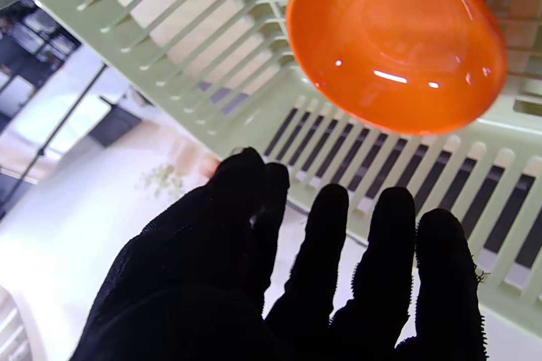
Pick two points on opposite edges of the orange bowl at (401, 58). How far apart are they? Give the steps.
Physical span ≈ 14.4 cm
Edge pixels: (301, 67), (506, 67)
Span in the image = 506 - 301 = 205 px
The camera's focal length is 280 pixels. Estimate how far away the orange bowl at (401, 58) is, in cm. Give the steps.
Depth = focal length · physical span / span in the image = 280 · 14.4 / 205 = 19.7 cm
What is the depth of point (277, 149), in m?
0.34
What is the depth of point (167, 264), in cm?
6.2
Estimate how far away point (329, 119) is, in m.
0.32
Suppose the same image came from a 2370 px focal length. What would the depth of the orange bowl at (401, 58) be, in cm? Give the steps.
Depth = focal length · physical span / span in the image = 2370 · 14.4 / 205 = 166.5 cm
